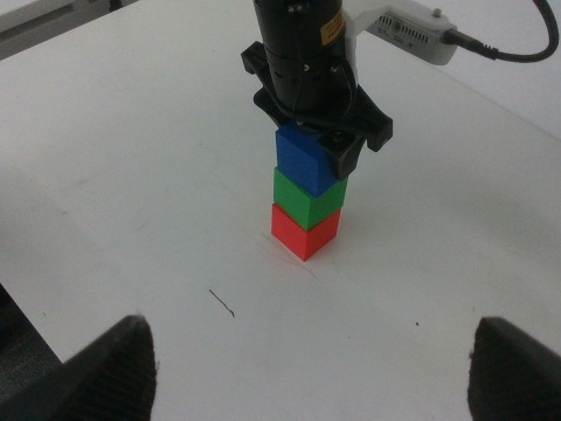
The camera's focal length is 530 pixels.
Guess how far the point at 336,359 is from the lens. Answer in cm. Approximately 48.6 cm.
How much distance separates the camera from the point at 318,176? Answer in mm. Approximately 424 mm.
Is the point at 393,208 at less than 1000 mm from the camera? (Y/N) Y.
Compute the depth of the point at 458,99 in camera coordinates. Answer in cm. Approximately 70.8 cm.
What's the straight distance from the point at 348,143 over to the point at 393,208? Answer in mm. Approximately 222 mm.
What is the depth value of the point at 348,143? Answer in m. Approximately 0.391 m.
